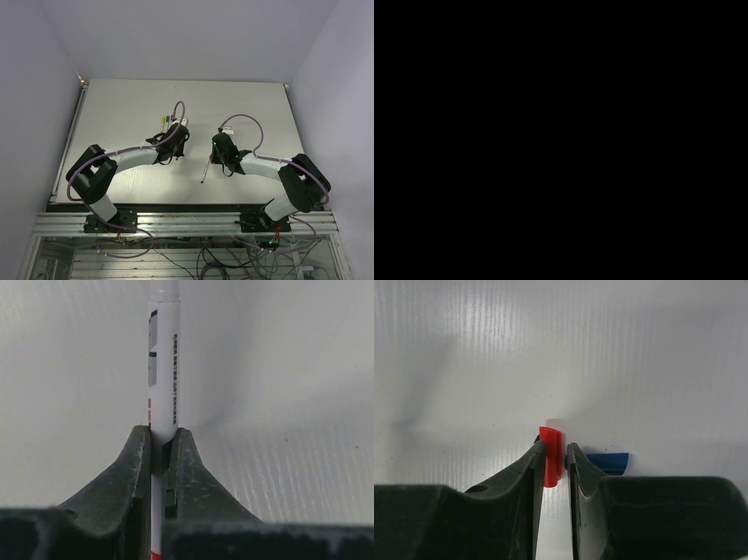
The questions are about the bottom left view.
What's the z-distance of the red pen at [165, 320] from the camera (mm)? Leave out the unit.
Answer:
130
Find the depth of point [319, 329]. I need it in mm. Leave out the unit.
Answer:
200
How far into the scene is point [30, 352], counting from the camera (mm)? Leave out the unit.
Answer:
186
What's the range from the camera to point [172, 445] (mm)? Leave out the unit.
Answer:
127
Where along the depth axis is point [341, 284], counting from the camera (mm)? Leave out the unit.
Answer:
197
How far do you reckon point [341, 284] is from the red pen at [165, 320] (mm)? Leave out the unit.
Answer:
110
